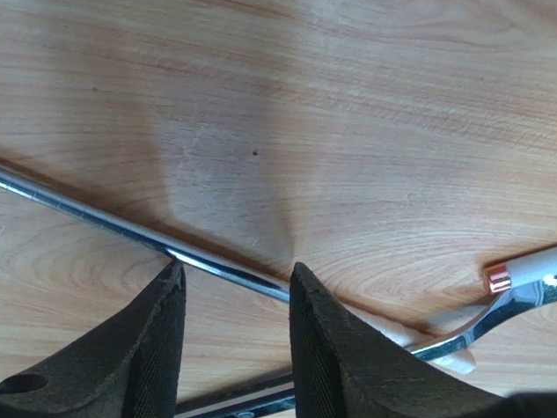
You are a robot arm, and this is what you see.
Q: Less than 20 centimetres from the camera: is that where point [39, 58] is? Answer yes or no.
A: Yes
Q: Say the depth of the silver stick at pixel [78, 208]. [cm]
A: 12.3 centimetres
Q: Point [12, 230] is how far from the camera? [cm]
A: 12.6 centimetres
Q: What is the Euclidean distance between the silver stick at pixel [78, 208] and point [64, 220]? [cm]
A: 0.6 centimetres
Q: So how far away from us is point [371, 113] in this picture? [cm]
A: 11.9 centimetres
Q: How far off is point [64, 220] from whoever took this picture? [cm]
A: 12.7 centimetres
